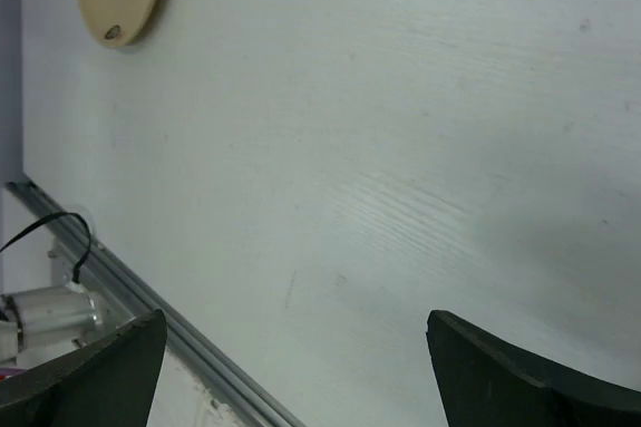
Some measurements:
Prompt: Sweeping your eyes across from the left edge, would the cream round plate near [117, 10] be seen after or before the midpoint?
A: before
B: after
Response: A

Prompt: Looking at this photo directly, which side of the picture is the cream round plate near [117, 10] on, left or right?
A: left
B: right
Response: A

